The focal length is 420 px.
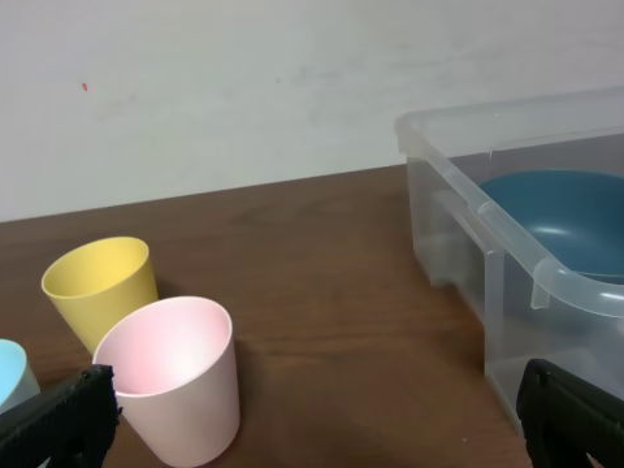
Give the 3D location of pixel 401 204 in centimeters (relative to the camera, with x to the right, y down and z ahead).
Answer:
(11.0, -3.6, 52.6)

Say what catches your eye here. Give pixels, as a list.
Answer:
- pink cup (170, 377)

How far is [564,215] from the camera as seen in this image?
0.39 metres

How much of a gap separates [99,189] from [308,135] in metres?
0.31

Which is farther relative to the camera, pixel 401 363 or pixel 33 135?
pixel 33 135

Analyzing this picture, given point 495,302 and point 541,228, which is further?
point 541,228

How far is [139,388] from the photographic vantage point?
259 mm

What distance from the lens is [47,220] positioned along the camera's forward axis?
0.60 m

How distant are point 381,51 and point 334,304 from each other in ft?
1.16

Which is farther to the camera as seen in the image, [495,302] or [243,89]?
[243,89]

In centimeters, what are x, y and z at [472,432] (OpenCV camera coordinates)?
(10.1, 12.4, 26.4)

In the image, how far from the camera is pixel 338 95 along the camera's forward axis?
1.882 feet

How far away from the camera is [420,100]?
588 millimetres

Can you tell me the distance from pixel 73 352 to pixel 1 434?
1.138 ft

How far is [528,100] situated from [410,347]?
245 mm

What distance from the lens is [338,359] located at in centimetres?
32.5

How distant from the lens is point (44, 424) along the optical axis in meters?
0.07

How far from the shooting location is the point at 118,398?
0.695 ft
